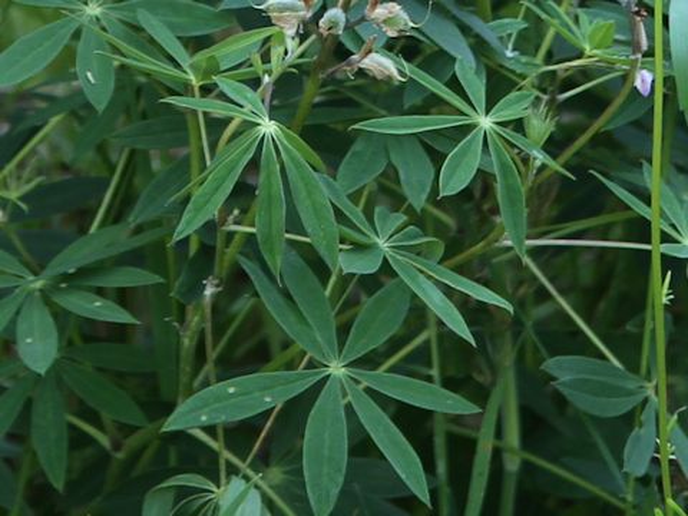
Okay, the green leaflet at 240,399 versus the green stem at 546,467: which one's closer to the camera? the green leaflet
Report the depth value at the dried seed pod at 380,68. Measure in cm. 60.2 cm
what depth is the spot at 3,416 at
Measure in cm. 67.5 cm
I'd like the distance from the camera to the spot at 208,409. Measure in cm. 61.8 cm
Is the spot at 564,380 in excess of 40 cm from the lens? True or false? true
